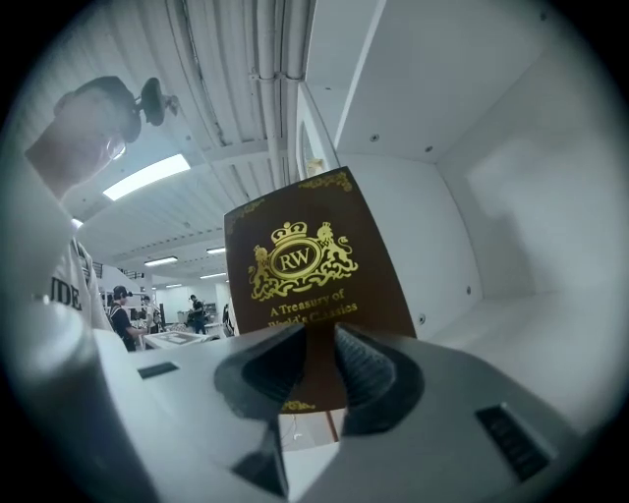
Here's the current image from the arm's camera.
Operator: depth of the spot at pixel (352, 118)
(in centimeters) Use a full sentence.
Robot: Along the camera's viewing axis, the spot at pixel (352, 118) is 14.8 centimetres out.
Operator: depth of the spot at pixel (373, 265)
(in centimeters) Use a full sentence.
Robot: Along the camera's viewing axis, the spot at pixel (373, 265) is 12.0 centimetres out.
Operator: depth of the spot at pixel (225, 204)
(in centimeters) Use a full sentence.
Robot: Along the camera's viewing axis, the spot at pixel (225, 204) is 223.7 centimetres out.
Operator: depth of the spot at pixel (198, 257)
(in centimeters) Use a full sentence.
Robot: Along the camera's viewing axis, the spot at pixel (198, 257) is 323.4 centimetres out.
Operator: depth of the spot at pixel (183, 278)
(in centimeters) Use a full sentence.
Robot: Along the camera's viewing axis, the spot at pixel (183, 278) is 326.2 centimetres out.
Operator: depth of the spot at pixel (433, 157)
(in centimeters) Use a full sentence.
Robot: Along the camera's viewing axis, the spot at pixel (433, 157) is 21.9 centimetres out.
